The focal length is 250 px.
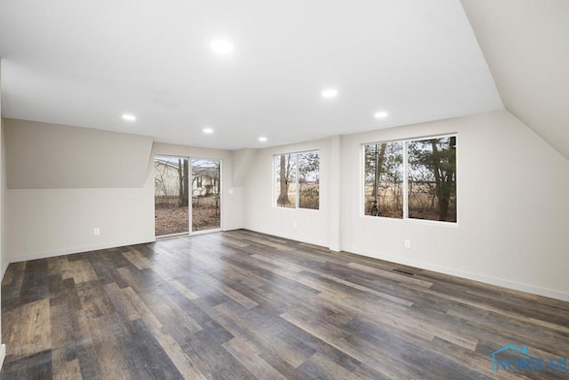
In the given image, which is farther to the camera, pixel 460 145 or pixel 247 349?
pixel 460 145

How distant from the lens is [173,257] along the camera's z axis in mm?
4549

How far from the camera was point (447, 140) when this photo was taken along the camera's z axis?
12.4 feet

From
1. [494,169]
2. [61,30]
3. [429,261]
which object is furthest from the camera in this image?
[429,261]

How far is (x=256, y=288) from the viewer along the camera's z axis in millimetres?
3217

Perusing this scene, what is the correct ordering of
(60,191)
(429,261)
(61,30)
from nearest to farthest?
(61,30) → (429,261) → (60,191)

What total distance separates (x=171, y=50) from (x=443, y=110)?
320 centimetres

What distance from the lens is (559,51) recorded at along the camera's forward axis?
4.03 ft

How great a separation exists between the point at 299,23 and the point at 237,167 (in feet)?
18.9

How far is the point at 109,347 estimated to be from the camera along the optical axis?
208 cm

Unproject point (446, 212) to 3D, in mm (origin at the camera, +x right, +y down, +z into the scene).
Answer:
(2449, 339, 3809)

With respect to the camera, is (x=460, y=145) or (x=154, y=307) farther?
(x=460, y=145)

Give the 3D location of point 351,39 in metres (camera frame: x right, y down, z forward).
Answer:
(0.44, -1.00, 1.64)

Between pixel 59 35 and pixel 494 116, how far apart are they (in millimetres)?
4554

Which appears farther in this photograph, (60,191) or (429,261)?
(60,191)

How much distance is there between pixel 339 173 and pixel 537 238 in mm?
2880

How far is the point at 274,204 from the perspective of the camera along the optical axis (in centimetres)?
656

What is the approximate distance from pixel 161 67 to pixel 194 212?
194 inches

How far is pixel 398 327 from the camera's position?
2375 mm

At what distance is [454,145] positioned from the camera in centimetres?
370

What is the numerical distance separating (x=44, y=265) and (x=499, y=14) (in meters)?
6.12

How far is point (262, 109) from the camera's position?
10.5 feet

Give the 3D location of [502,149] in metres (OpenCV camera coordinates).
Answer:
(2.82, -0.52, 3.23)
